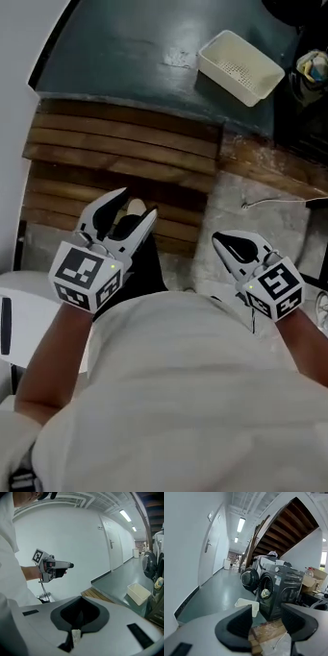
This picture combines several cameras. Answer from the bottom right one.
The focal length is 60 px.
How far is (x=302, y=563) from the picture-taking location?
1.451 metres

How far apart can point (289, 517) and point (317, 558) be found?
138.4cm

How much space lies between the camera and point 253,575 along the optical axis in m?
1.232

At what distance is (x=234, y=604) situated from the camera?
1.172 m

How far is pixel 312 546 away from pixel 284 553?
113.8 centimetres

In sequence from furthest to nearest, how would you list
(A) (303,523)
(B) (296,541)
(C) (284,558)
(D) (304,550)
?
(C) (284,558) > (B) (296,541) > (D) (304,550) > (A) (303,523)

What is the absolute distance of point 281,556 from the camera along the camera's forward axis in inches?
93.35

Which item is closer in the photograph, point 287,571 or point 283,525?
point 287,571

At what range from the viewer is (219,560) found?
126.43 inches

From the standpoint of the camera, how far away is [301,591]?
837 mm

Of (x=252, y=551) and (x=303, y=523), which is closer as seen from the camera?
(x=303, y=523)

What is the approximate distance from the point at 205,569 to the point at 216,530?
1.120 metres

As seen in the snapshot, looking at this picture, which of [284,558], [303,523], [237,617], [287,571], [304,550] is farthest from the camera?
[284,558]

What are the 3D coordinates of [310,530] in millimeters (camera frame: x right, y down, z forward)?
(1887, -1389, 1058)

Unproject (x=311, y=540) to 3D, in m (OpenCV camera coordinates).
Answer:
(1.914, -1.047, 1.128)

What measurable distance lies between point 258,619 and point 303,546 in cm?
238.1

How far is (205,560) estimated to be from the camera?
62.41 inches

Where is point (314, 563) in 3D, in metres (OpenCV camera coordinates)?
(1.851, -0.289, 1.106)

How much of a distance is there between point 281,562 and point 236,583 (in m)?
1.737

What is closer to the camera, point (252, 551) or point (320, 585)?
point (320, 585)

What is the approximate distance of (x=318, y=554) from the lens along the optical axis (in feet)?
3.124

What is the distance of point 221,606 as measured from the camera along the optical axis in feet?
3.399

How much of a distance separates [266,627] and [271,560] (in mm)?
1290
